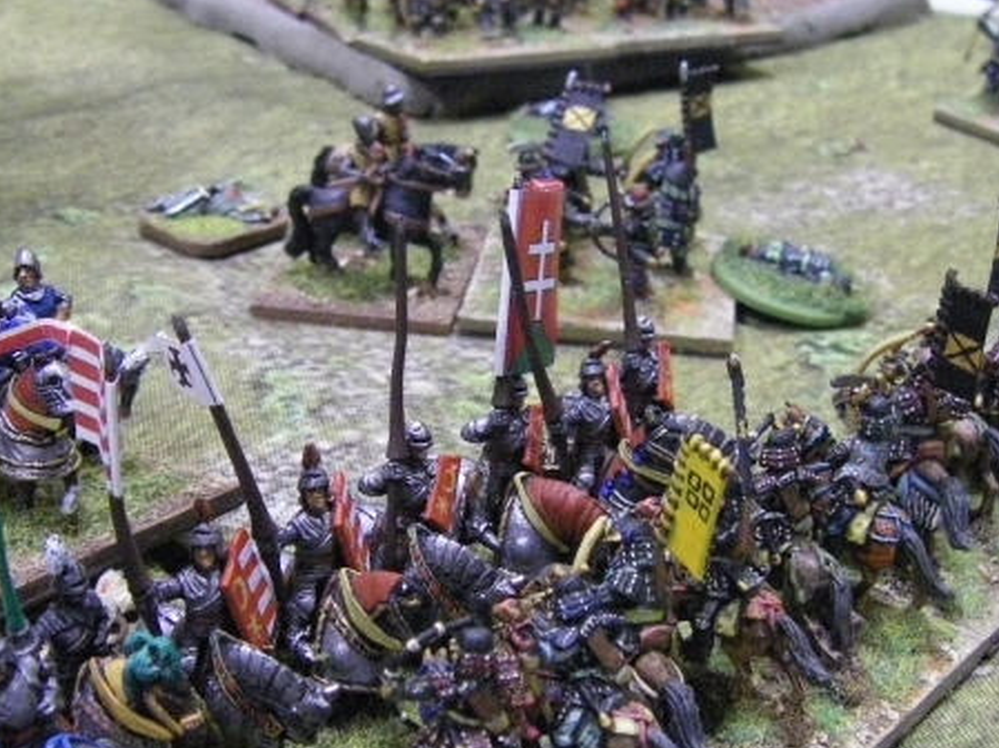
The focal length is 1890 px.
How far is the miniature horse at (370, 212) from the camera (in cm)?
32.1
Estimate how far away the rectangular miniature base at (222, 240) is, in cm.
35.5
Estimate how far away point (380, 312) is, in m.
0.328
